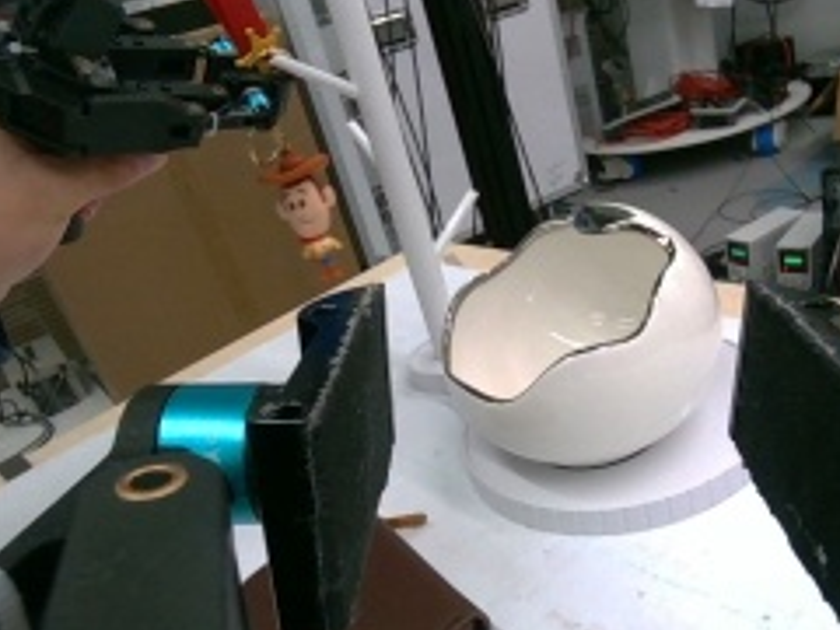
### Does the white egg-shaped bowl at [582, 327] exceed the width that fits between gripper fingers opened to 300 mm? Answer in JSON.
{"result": false}

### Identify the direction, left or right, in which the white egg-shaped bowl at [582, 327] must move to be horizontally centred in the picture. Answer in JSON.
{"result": "left"}

